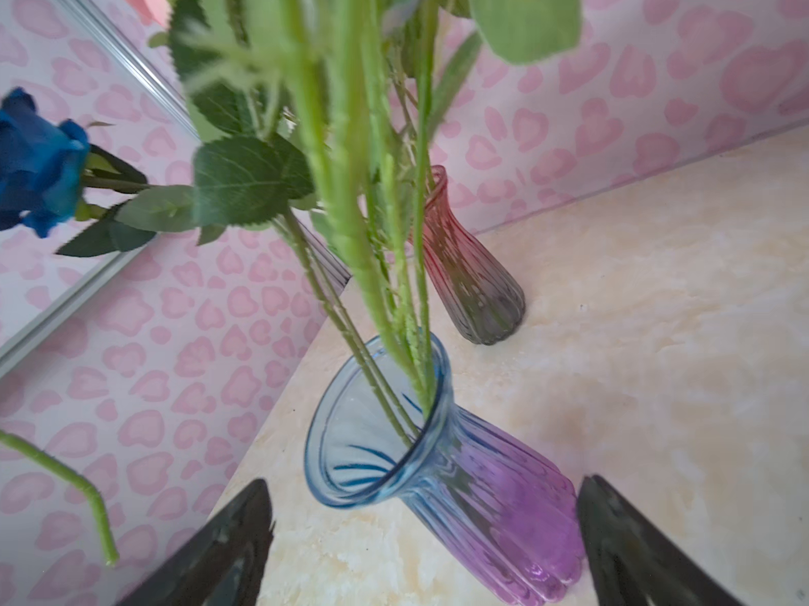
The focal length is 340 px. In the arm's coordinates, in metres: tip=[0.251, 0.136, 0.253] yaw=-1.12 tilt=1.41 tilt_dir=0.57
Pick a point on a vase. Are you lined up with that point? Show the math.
Vase: pixel (492, 498)
Where the gripper would land, going straight down: below the picture
Offset right in the picture: about -0.037 m
Offset up in the picture: about 0.051 m
Picture right, in the arm's axes = (cos(yaw), sin(yaw)) = (cos(-1.12), sin(-1.12)) = (0.436, -0.900)
Picture up, in the arm's axes = (-sin(yaw), cos(yaw)) = (0.900, 0.436)
Move = offset right * picture right + offset up * picture up = -0.037 * (0.436, -0.900) + 0.051 * (0.900, 0.436) = (0.030, 0.056) m
Goal = tip + move = (0.251, 0.136) + (0.030, 0.056) = (0.281, 0.192) m
Distance to move = sqrt(0.030^2 + 0.056^2) = 0.064 m
Lined up (within 0.02 m)? 0.064 >= 0.02, so no
